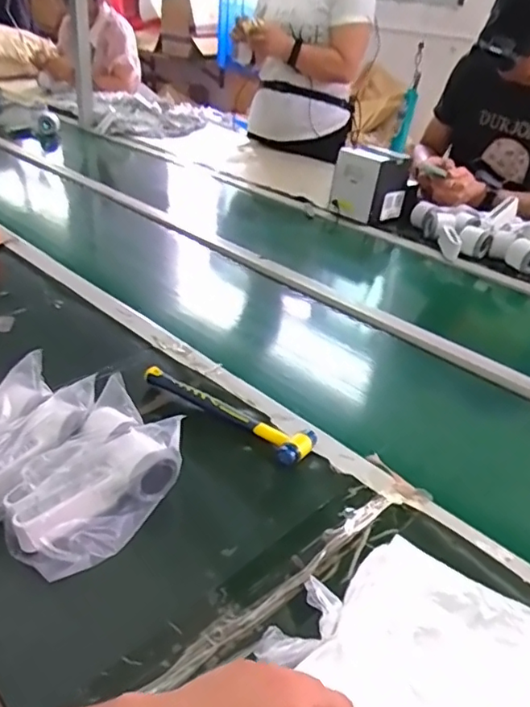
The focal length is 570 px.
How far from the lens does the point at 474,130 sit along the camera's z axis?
5.580 ft

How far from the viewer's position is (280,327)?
2414 mm

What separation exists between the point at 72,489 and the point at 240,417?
0.770 feet

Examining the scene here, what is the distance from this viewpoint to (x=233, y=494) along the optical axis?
602 millimetres

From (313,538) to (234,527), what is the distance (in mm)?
80

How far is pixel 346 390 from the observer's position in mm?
2516

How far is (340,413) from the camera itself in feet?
8.32

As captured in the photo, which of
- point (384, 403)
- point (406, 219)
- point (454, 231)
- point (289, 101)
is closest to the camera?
point (454, 231)

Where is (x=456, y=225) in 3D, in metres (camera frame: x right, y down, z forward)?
(0.404, -0.266, 1.282)

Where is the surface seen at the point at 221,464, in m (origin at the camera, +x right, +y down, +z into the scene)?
(-0.050, 0.127, 0.639)

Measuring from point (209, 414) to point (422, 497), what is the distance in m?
0.27

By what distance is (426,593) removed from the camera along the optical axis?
0.45 meters

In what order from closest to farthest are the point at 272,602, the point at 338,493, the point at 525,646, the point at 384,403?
the point at 525,646, the point at 272,602, the point at 338,493, the point at 384,403

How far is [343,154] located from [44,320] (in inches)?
31.29

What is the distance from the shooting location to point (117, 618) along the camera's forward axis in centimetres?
46.8

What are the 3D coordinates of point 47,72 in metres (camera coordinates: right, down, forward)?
(-0.888, -1.126, 2.413)

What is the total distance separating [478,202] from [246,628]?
4.205 ft

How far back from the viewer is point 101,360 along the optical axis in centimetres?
82.0

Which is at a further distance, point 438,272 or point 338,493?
point 438,272

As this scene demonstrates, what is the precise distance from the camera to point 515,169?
5.158ft

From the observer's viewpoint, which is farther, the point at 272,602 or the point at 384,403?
the point at 384,403

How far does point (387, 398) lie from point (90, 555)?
197.8 cm

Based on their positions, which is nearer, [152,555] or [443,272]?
[152,555]
